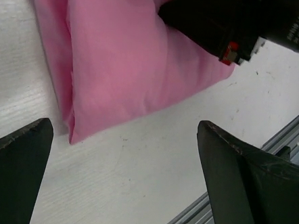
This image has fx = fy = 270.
**Please estimate how far the shirt located at (118, 46) lies ahead of the gripper tips along its pointing axis. No need to be exact. Use a full sentence.**
The remaining forward travel before the fingers are even with the shirt located at (118, 46) is 10 centimeters.

**Does the hand's line of travel pass the shirt located at (118, 46) at a distance of 4 centimeters or less?**
Yes.

